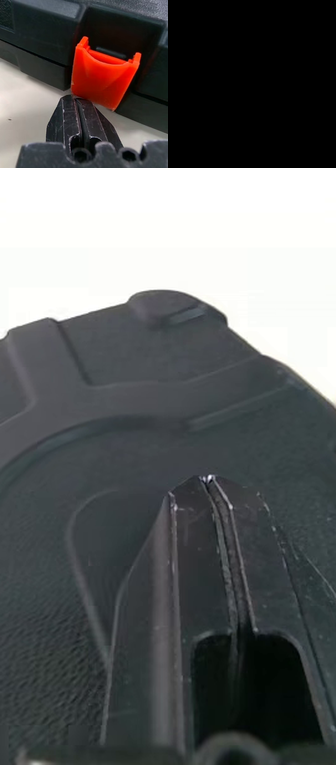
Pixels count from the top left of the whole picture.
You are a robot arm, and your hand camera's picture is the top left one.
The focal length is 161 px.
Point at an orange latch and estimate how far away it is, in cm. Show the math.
Location: (105, 78)
Edges: (73, 65), (130, 82)
Size in pixels = √((130 − 73)² + (82 − 65)²) = 59 px
Actual size ≈ 2.6 cm
Depth = focal length × actual size ÷ size in pixels = 161 × 2.6 ÷ 59 = 7.1 cm
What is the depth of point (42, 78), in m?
0.111
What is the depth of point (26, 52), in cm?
9.6
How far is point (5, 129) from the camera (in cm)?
9.4
